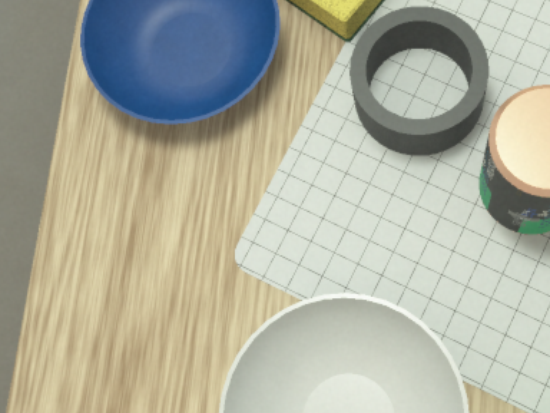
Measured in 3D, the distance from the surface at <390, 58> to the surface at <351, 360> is 0.23 meters.
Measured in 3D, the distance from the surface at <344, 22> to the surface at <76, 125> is 0.23 meters.
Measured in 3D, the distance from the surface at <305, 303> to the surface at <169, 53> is 0.24 meters.
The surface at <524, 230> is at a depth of 0.64 meters.
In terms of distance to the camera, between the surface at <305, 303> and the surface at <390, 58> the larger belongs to the surface at <390, 58>.
